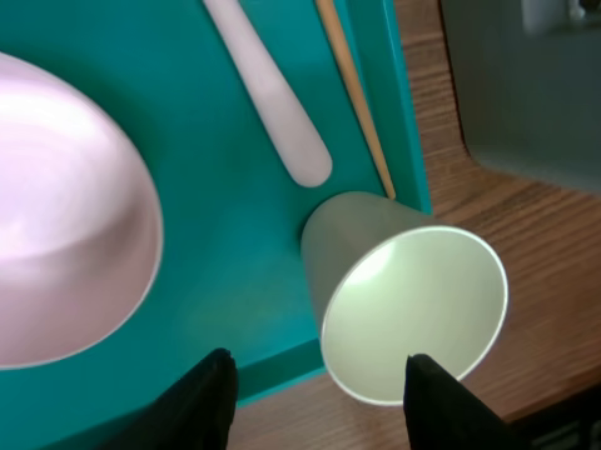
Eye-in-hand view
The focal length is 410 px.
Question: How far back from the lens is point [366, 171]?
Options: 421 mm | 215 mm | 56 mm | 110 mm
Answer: 215 mm

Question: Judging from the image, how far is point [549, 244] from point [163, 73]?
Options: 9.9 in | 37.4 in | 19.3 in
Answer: 9.9 in

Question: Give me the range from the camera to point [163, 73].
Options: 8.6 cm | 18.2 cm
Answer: 18.2 cm

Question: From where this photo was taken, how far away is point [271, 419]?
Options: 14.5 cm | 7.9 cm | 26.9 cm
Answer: 26.9 cm

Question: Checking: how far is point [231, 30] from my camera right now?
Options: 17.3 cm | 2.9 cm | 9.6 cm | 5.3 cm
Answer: 17.3 cm

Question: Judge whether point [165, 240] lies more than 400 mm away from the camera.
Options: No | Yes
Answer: No

